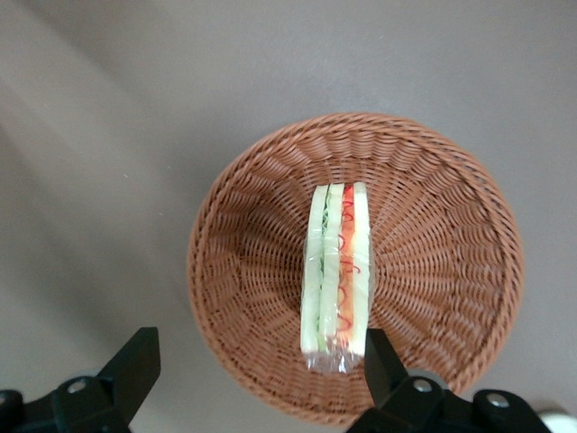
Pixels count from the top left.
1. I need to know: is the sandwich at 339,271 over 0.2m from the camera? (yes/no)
yes
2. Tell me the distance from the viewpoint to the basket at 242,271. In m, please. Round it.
0.36m
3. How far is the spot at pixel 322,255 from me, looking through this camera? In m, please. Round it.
0.27m
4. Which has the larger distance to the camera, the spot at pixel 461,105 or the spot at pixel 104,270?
the spot at pixel 104,270
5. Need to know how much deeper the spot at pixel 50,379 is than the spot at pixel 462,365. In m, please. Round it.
0.10m
